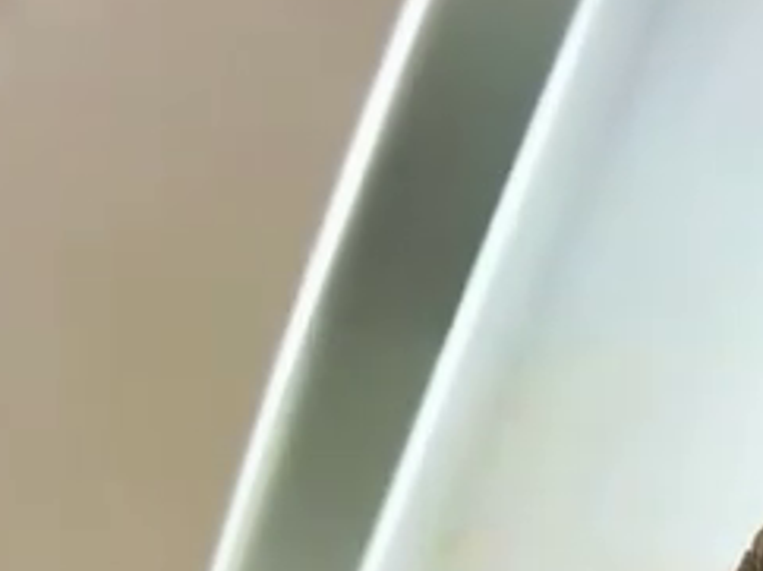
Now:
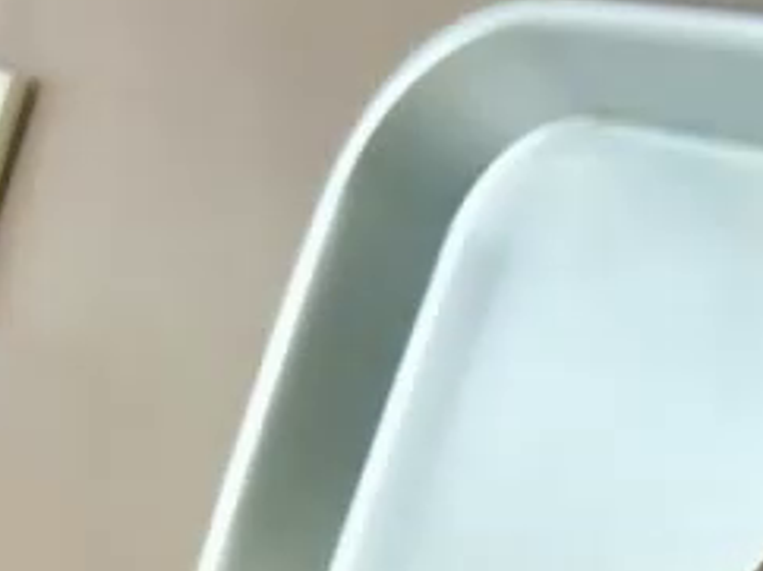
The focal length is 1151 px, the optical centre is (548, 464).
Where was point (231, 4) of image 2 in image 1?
out of view
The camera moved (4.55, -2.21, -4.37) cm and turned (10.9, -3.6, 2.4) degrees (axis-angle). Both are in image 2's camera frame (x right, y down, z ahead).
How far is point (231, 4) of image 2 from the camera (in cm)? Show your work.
In image 1: out of view, so can't triangulate
Estimated depth ≈ 33.3 cm
